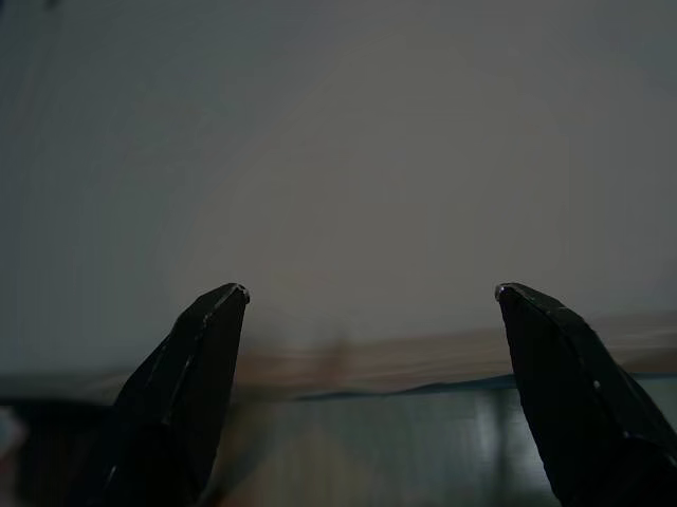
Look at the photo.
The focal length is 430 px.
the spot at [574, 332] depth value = 0.081 metres
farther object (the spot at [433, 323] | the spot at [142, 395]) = The spot at [433, 323]
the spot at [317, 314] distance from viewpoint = 0.327 metres
